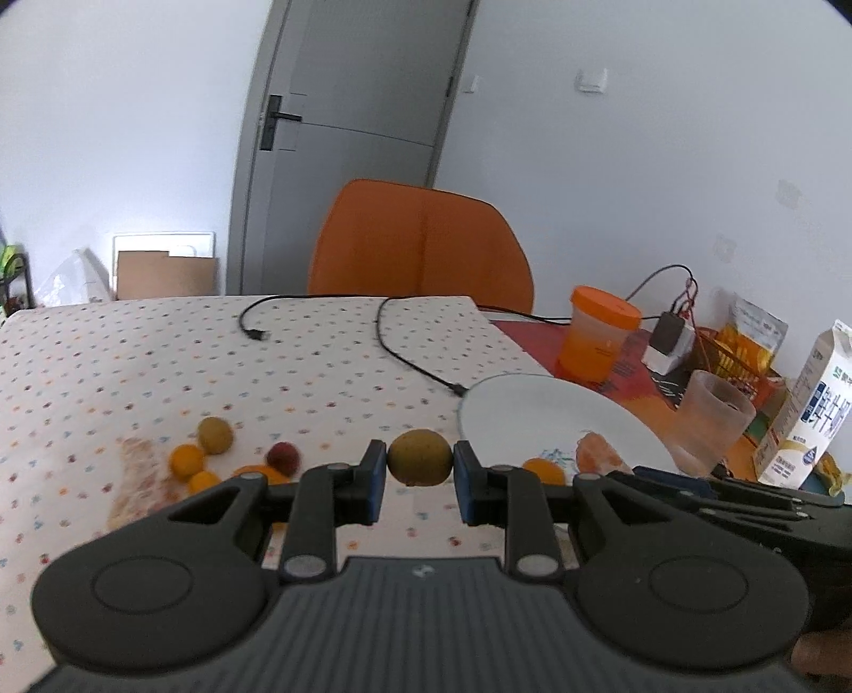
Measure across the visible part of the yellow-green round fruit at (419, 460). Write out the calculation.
True span ~ 2.1 cm
Opposite edges: (419, 429), (419, 485)
Span in pixels = 485 - 429 = 56 px
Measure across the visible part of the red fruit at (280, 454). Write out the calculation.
True span ~ 2.3 cm
Opposite edges: (270, 447), (299, 467)
Span in pixels = sqrt((299 - 270)**2 + (467 - 447)**2) = 35 px
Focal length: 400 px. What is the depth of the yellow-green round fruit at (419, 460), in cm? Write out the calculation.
Depth = focal length * true span / span in pixels = 400 * 2.1 / 56 = 15.0 cm
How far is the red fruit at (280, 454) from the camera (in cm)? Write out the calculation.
Depth = focal length * true span / span in pixels = 400 * 2.3 / 35 = 26.3 cm
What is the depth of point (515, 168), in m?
1.203
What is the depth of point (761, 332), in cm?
53.7
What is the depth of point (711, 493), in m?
0.158
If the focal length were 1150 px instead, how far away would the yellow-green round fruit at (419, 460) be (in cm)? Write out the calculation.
Depth = focal length * true span / span in pixels = 1150 * 2.1 / 56 = 43.1 cm
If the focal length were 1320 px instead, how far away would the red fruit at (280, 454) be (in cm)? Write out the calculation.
Depth = focal length * true span / span in pixels = 1320 * 2.3 / 35 = 86.7 cm
